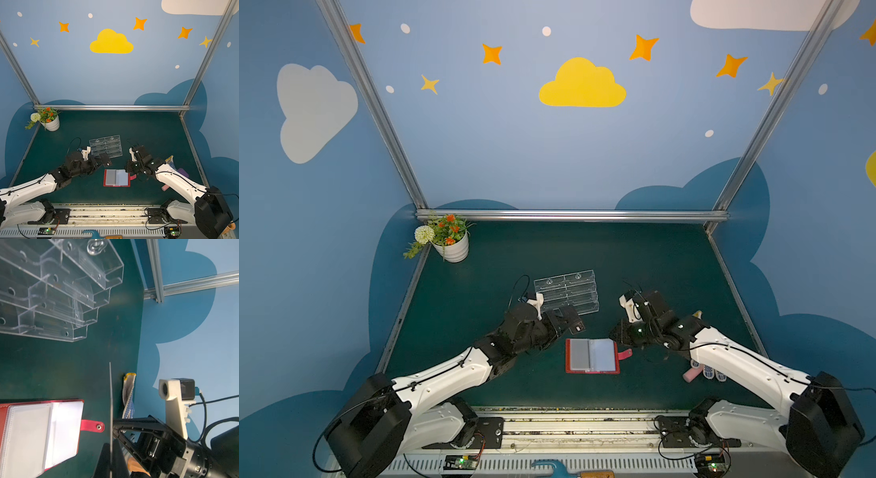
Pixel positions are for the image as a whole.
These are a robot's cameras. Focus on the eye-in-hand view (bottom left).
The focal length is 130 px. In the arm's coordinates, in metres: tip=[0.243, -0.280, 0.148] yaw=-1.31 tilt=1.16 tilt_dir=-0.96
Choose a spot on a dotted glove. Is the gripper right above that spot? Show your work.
Dotted glove: pixel (129, 396)
Where the gripper would land: (3, 406)
Offset right in the picture ~ 0.352 m
Offset up in the picture ~ -0.102 m (measured in the arm's xy plane; from this camera angle, the point appears above the landing spot)
Picture right, in the arm's axes = (cos(yaw), sin(yaw)) = (cos(-1.31), sin(-1.31)) = (0.258, -0.966)
Picture up, in the arm's axes = (-sin(yaw), cos(yaw)) = (0.966, 0.258)
Move = offset right * picture right + offset up * picture up = 0.352 * (0.258, -0.966) + (-0.102) * (0.966, 0.258) = (-0.008, -0.366) m
Goal = tip + move = (0.243, -0.280) + (-0.008, -0.366) = (0.235, -0.646) m
Distance to move = sqrt((-0.008)**2 + (-0.366)**2) = 0.366 m
Lined up (within 0.02 m)? 0.366 >= 0.02, so no
